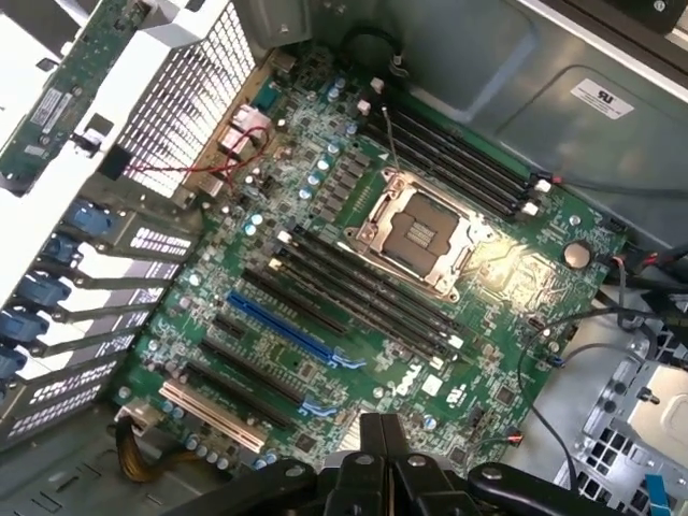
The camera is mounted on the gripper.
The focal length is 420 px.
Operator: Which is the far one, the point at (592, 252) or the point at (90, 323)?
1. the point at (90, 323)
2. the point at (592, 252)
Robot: 2
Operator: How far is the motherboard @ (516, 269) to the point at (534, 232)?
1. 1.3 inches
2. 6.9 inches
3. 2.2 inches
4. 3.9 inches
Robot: 1
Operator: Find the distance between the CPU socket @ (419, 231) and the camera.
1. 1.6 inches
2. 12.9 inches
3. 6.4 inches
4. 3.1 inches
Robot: 2
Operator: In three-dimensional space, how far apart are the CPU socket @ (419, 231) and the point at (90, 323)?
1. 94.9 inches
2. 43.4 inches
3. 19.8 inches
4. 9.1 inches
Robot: 4
